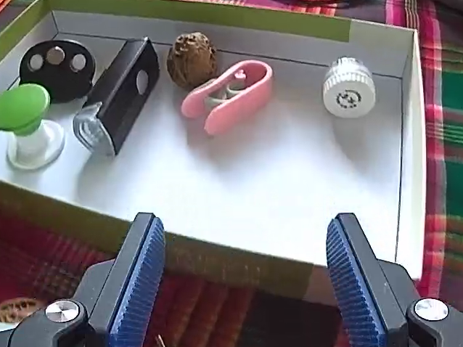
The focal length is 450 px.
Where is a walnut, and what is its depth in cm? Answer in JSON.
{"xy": [192, 59], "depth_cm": 23.4}
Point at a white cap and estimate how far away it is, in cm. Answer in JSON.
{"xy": [348, 85], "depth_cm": 21.5}
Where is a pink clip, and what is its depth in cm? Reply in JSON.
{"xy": [227, 87], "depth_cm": 23.3}
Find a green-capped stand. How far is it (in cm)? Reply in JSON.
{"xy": [20, 109], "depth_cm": 20.0}
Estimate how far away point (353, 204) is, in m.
0.19
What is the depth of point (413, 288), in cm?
8.5
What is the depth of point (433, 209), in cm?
19.1
